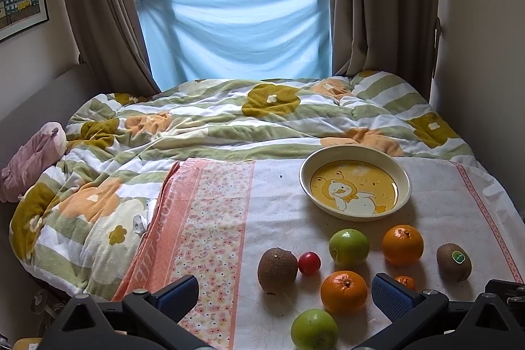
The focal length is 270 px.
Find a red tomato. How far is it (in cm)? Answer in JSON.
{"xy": [309, 262], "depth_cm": 35.8}
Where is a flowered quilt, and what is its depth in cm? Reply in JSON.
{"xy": [75, 228], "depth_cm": 67.0}
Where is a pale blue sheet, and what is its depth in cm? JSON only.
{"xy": [259, 32], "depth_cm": 134.9}
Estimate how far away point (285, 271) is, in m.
0.337
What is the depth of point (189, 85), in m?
1.316
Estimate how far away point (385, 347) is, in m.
0.063
